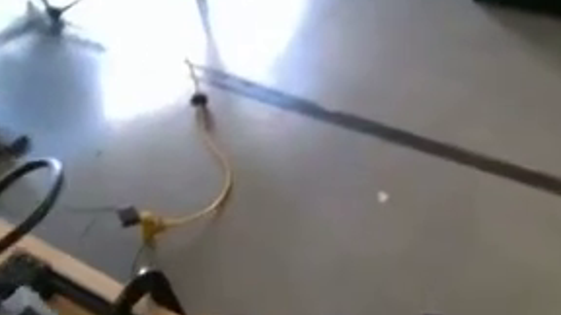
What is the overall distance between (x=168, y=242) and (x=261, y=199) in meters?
0.33

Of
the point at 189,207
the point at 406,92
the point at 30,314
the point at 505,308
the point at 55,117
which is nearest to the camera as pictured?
the point at 30,314

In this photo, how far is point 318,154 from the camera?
222.1 centimetres

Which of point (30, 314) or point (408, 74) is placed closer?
point (30, 314)

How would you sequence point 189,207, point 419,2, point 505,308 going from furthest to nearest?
point 419,2 → point 189,207 → point 505,308

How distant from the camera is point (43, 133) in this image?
101.67 inches

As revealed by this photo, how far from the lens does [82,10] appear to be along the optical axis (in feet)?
11.05

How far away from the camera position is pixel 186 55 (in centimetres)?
286.4

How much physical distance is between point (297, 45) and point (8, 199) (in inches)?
51.67

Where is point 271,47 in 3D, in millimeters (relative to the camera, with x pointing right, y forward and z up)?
(-30, 2818, 468)

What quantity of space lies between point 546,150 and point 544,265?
0.50m

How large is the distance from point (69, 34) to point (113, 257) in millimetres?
1572

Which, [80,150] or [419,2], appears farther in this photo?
[419,2]

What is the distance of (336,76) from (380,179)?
64.7 centimetres

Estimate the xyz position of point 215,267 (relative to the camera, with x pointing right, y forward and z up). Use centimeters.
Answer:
(-19.3, 189.4, -33.3)

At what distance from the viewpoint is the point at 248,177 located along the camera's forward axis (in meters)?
2.19

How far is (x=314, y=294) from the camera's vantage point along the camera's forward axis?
1.76m

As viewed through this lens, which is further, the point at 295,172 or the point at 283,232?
the point at 295,172

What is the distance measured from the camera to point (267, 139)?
2.33 meters

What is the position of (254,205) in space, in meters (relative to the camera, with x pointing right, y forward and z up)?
(-0.082, 2.072, -0.159)

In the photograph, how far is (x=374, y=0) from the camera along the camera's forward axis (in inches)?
118.36

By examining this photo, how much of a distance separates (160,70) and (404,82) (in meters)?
1.05

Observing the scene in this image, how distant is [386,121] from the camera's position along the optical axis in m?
2.31
